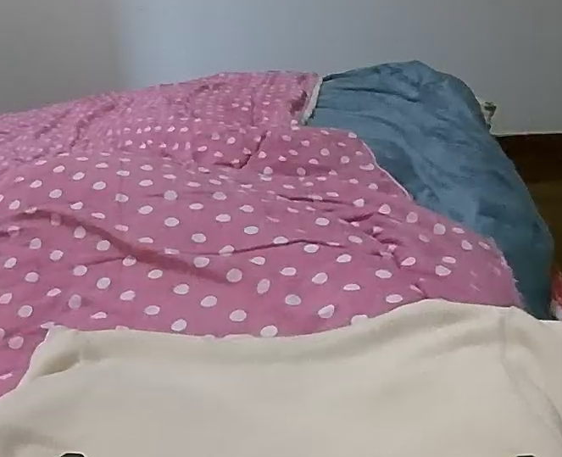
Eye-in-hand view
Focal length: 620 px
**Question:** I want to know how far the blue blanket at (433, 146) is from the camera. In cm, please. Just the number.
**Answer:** 81.2

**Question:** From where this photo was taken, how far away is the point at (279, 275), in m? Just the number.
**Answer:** 0.406

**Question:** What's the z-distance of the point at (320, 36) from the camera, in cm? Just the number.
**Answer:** 215.2

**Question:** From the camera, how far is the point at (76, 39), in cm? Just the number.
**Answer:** 217.6

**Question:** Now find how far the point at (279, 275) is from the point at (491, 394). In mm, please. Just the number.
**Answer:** 191

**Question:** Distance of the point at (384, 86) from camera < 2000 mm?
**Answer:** yes

